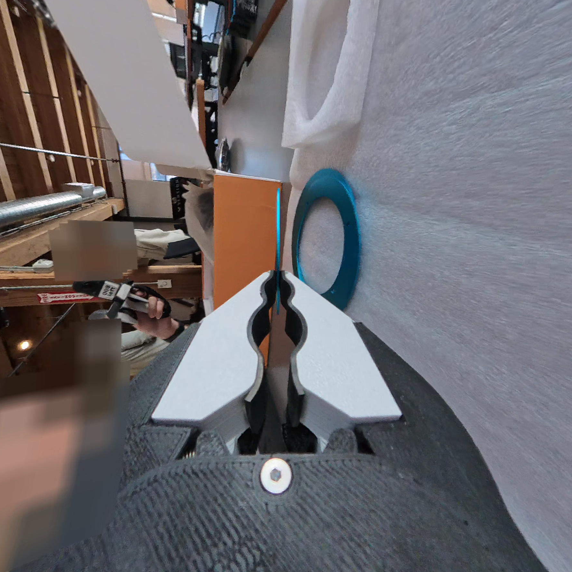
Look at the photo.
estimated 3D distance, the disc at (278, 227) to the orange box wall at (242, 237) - 5.7 cm.
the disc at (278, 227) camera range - 30.6 cm.
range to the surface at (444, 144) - 12.0 cm.
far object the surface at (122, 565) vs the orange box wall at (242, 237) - The orange box wall at (242, 237).
